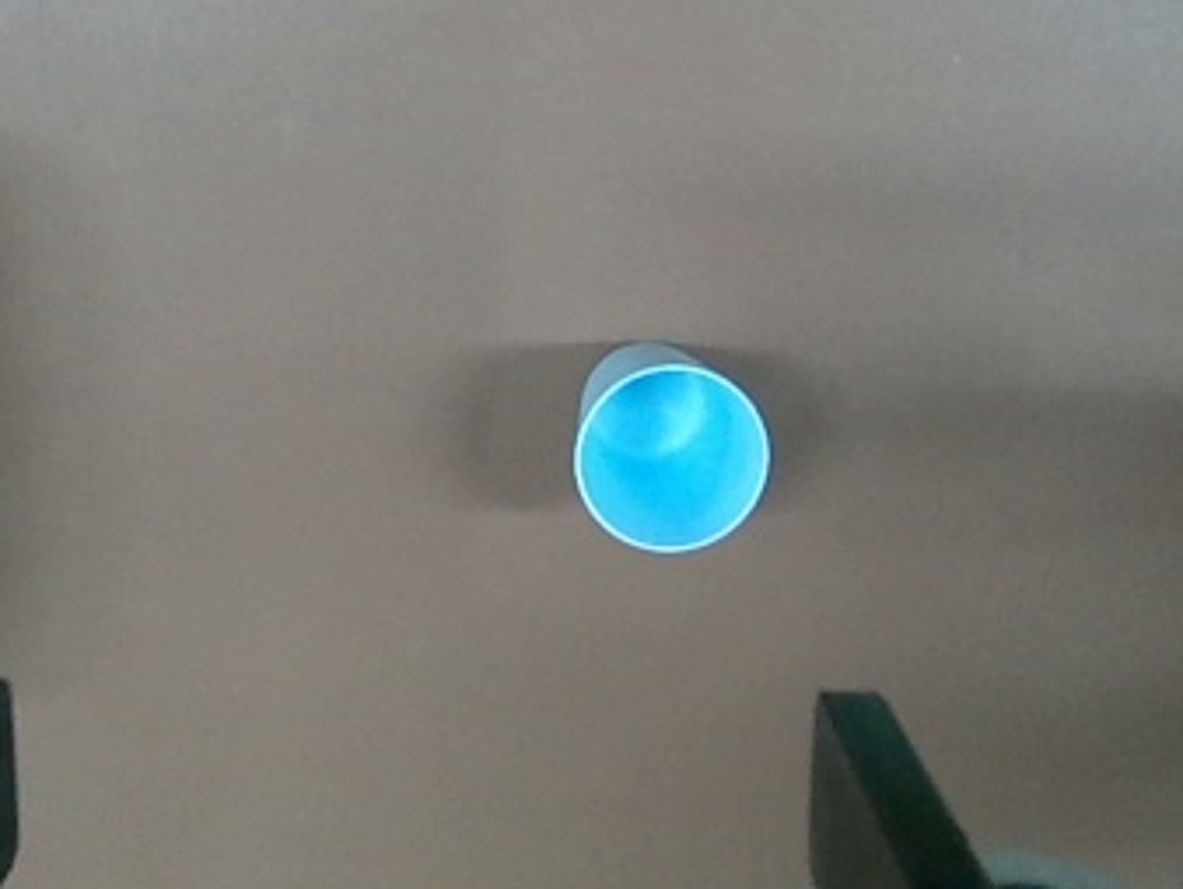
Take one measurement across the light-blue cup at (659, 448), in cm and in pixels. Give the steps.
True size ≈ 8.5 cm
Opposite edges: (575, 448), (768, 448)
Apparent size = 768 - 575 = 193 px
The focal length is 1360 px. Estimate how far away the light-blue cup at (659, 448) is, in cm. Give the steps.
Depth = focal length × true size / apparent size = 1360 × 8.5 / 193 = 59.9 cm
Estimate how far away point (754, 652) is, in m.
0.643
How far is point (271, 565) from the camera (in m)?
0.632
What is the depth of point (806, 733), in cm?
65.0
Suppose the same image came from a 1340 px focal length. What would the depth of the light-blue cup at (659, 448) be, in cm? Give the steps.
Depth = focal length × true size / apparent size = 1340 × 8.5 / 193 = 59.0 cm
